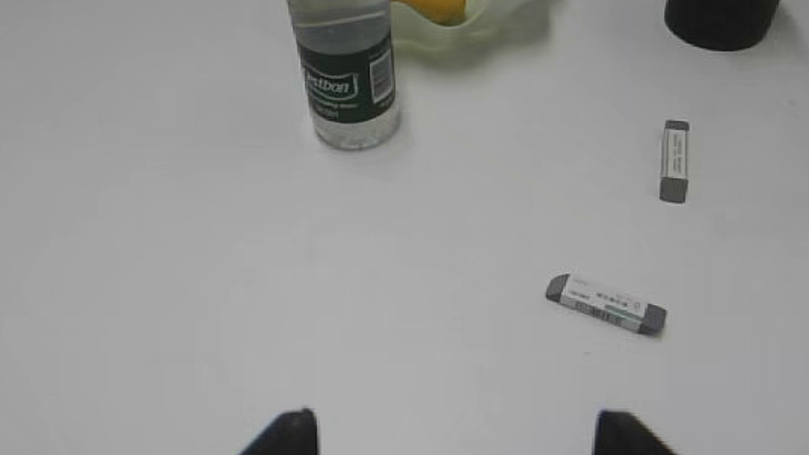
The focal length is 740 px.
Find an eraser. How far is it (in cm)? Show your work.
Location: (568, 290)
Endpoints: (550, 283), (664, 325)
Size in the image = √((664 − 550)² + (325 − 283)²) = 121 px
Real size ≈ 6.4 cm
Distance from the camera = focal length × real size ÷ size in the image = 740 × 6.4 ÷ 121 = 39.1 cm
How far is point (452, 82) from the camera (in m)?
0.53
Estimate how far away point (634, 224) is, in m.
0.45
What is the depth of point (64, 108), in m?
0.52
